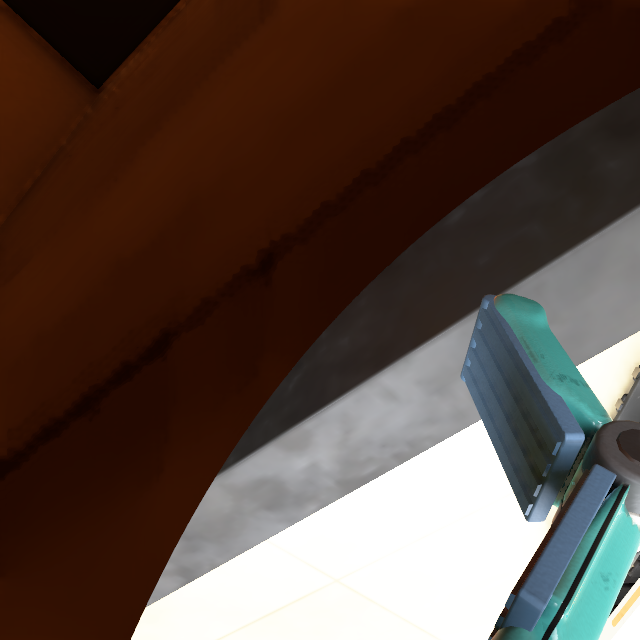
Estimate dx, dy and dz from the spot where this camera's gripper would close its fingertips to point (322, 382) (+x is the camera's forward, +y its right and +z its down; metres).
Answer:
(0.149, 0.012, 0.027)

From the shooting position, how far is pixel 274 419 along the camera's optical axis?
29.3cm

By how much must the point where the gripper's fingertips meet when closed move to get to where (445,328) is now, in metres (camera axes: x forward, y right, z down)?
(0.113, 0.064, 0.001)

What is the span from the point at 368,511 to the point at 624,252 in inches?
21.02

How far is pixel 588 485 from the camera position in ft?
0.30

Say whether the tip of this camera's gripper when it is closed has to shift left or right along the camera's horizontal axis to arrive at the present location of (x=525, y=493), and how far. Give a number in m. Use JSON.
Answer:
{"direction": "right", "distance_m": 0.050}

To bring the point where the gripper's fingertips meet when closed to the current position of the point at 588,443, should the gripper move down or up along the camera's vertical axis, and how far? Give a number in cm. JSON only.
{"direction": "down", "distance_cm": 1.9}

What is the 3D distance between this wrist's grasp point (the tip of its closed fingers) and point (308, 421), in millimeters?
148

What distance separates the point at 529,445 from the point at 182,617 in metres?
0.84

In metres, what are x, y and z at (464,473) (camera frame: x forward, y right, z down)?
(0.664, 0.162, 0.173)

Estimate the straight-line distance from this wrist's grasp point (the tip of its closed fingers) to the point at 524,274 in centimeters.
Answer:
13.9

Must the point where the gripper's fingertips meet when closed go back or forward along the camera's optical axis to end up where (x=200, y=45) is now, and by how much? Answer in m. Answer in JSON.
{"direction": "back", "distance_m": 0.032}

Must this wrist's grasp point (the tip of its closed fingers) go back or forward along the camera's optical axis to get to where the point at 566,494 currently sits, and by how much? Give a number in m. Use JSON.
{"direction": "back", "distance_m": 0.028}

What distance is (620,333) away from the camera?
10.06 inches

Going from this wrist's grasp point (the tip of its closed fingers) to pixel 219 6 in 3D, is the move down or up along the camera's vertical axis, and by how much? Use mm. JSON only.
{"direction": "up", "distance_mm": 70}

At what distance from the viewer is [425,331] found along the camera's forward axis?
0.26 metres

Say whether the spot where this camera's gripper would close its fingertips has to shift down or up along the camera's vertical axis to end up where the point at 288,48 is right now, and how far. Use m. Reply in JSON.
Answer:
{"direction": "up", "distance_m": 0.027}

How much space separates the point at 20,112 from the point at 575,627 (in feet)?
0.77

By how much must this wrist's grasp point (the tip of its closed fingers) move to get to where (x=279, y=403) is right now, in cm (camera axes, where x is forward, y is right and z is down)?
(16.3, -0.9, 3.9)

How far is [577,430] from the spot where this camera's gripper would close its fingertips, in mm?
67
